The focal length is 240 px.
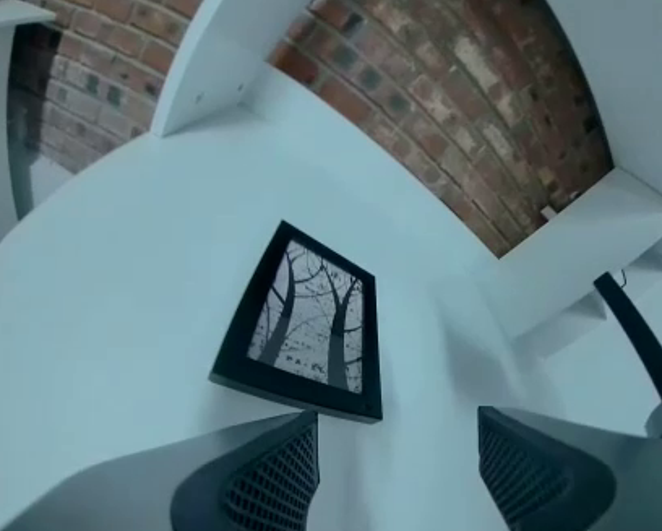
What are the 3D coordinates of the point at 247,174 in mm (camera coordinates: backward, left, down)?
(-277, 95, -101)

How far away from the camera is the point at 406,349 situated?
233mm

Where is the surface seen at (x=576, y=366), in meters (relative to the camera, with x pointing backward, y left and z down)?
(-0.472, -0.737, 0.303)

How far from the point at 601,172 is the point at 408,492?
90.6 cm

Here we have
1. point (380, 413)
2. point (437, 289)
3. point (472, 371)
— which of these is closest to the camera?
point (380, 413)

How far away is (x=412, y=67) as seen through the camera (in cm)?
39.9

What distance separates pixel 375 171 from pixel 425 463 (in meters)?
0.474

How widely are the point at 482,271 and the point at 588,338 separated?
41.5 cm

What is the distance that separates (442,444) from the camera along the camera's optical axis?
17.0 cm

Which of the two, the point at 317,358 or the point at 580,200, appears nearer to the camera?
the point at 317,358

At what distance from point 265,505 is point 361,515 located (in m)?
0.106

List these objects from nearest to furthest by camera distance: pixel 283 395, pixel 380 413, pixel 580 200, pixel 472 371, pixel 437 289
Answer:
pixel 283 395 < pixel 380 413 < pixel 472 371 < pixel 437 289 < pixel 580 200

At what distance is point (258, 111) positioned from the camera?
0.413 metres

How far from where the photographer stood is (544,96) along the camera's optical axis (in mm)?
367

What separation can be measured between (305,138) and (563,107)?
59.4 centimetres

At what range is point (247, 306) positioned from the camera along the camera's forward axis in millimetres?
161

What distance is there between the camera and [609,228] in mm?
333

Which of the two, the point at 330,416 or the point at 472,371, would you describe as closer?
the point at 330,416

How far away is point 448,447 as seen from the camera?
6.70 inches

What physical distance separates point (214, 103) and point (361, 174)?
278 millimetres

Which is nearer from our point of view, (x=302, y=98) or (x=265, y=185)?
(x=265, y=185)

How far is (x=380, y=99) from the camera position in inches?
17.72

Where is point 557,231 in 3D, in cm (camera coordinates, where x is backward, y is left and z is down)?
(-45.5, -55.9, -10.4)
